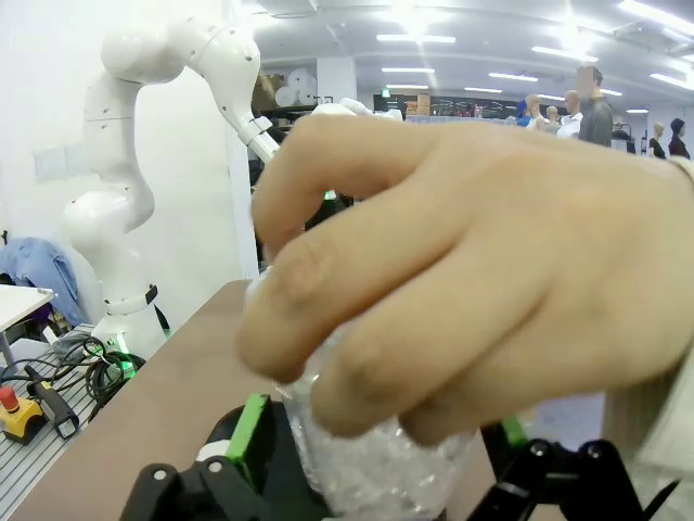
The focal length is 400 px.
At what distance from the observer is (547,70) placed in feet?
15.058

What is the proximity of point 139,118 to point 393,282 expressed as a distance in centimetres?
204.0

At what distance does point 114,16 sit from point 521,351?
7.653 feet

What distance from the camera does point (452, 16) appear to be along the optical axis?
3756 mm

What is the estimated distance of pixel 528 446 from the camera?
0.094 m

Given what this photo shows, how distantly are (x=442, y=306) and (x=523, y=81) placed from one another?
5943 mm

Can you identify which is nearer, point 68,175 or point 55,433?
point 55,433

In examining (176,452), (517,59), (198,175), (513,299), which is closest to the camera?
(513,299)

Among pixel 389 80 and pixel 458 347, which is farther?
pixel 389 80

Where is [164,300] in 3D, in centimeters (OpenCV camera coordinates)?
(-96.3, 14.9, 202.7)

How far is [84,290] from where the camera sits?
6.909 feet

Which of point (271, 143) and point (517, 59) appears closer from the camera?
point (271, 143)

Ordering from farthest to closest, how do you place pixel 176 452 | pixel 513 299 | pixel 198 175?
pixel 198 175 > pixel 176 452 > pixel 513 299

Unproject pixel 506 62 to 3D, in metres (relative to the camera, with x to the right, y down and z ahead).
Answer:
(2.328, -2.928, 4.633)

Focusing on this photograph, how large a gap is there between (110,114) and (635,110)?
23.002 feet

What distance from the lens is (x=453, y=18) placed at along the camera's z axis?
3.798m

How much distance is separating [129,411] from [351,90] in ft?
17.529

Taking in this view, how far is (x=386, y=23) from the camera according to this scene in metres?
3.988

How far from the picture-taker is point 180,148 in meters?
1.733

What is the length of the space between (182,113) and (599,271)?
1941 millimetres

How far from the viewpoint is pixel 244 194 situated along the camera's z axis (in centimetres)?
188.6

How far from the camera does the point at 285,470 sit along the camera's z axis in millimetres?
377

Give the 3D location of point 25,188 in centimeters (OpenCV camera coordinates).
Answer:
(-201.4, -54.2, 192.1)
